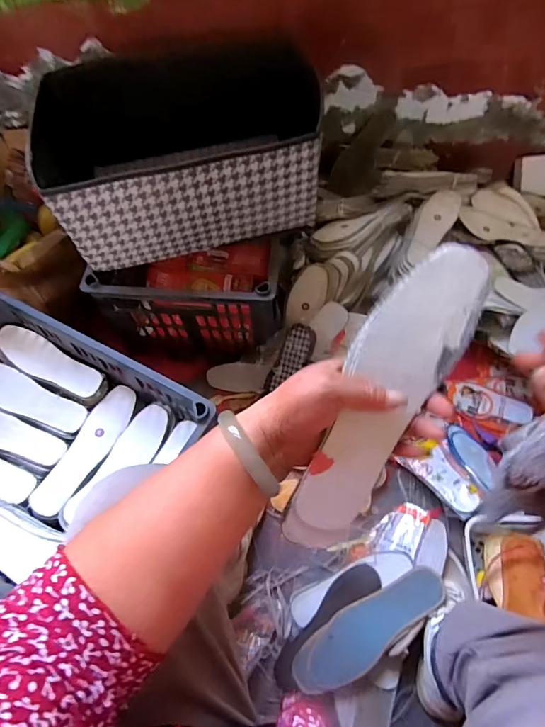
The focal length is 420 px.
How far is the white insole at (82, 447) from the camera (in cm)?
70.1
